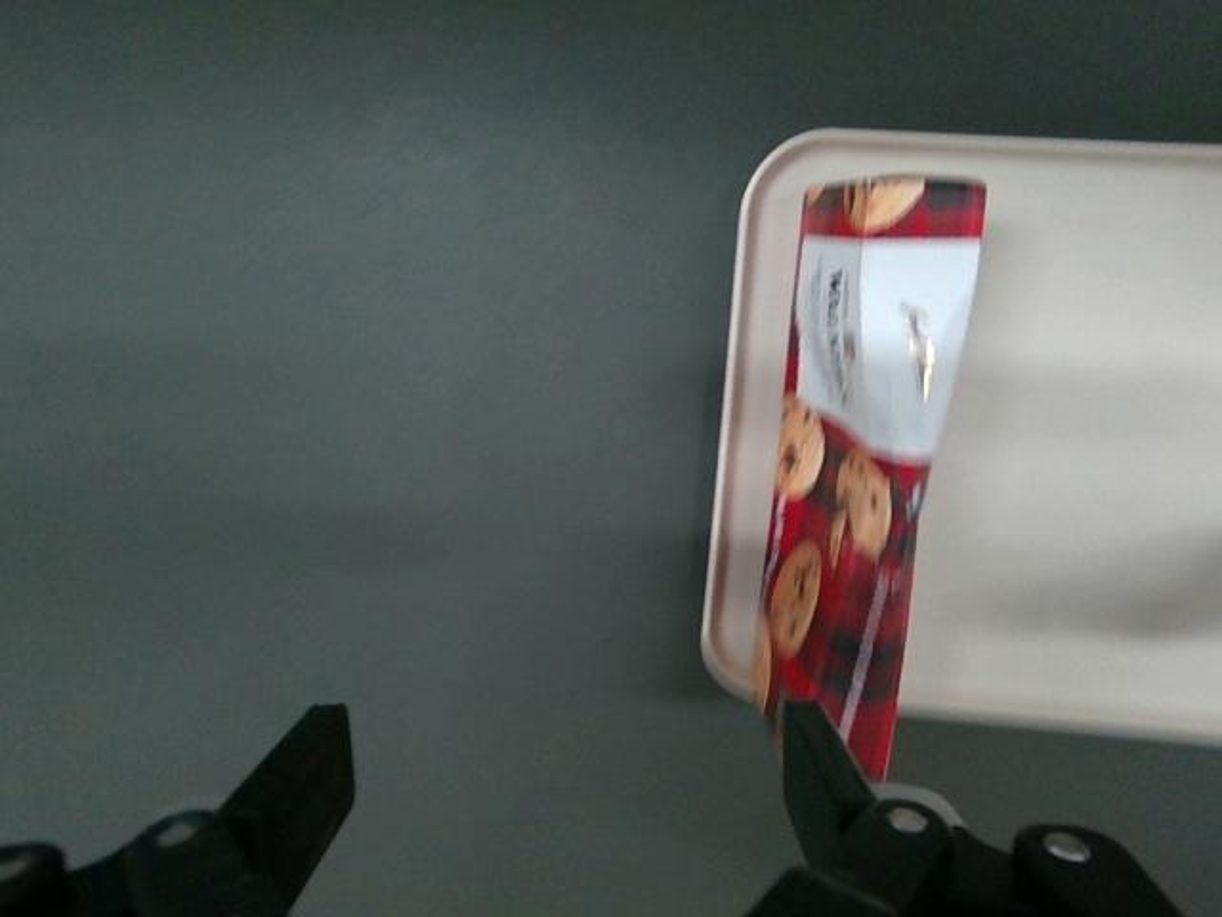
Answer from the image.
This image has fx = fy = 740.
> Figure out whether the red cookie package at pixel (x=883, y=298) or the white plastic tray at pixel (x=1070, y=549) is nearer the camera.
Between the white plastic tray at pixel (x=1070, y=549) and the red cookie package at pixel (x=883, y=298), the one that comes first in depth is the red cookie package.
